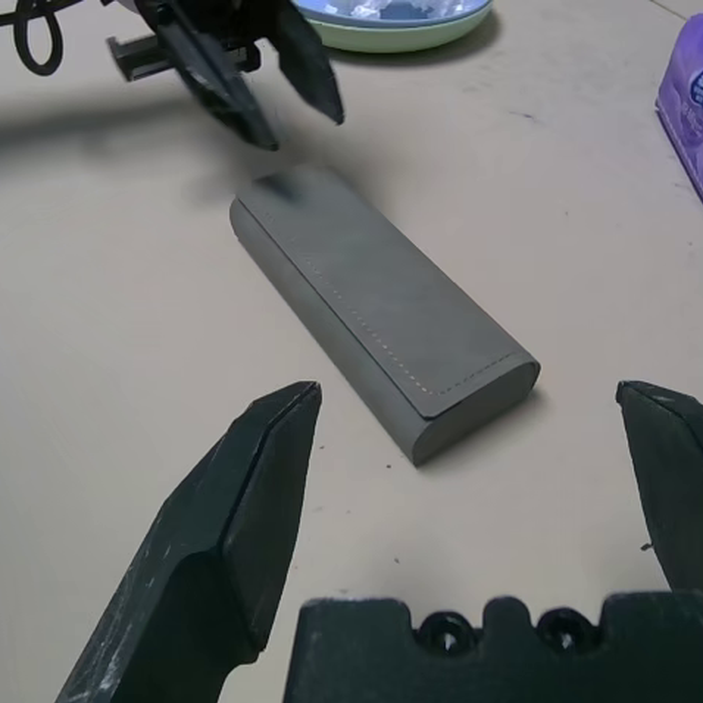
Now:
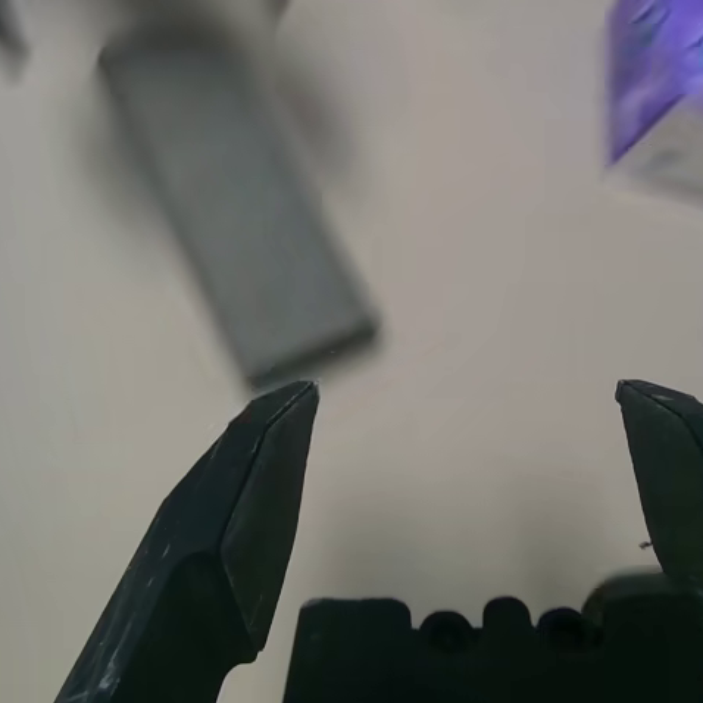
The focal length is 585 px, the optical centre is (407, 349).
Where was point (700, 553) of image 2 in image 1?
on the gripper
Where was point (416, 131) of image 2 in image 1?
[515, 215]
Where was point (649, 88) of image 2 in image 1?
out of view
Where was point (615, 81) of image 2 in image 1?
[685, 143]
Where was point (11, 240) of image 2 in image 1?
[168, 352]
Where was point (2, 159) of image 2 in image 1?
[155, 291]
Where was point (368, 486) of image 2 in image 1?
[574, 540]
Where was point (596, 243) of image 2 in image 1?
out of view
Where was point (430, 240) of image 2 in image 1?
[558, 298]
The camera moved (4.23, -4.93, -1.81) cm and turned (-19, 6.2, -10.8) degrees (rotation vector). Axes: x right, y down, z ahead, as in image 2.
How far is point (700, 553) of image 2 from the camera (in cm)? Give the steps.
Same point in image 1: it moves with the camera, so can't triangulate
Depth ≈ 8.8 cm
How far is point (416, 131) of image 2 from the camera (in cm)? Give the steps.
Same point in image 1: (515, 215)
Lens distortion: small
Corrected for the turn = (515, 215) rotated by (19, -6.2, 10.8) degrees = (506, 12)
Shift in y = 12 − 131 = -119 px
Pixels from centre = 12 − 349 = -337 px
Depth = (focal length × move down − pixels from centre × move ahead) / shift = (585 × (-4.93) − (-337) × (-1.81)) / (-119) = (-2884.05 − 609.97) / (-119) = -3494.02 / (-119) = 29.4 cm
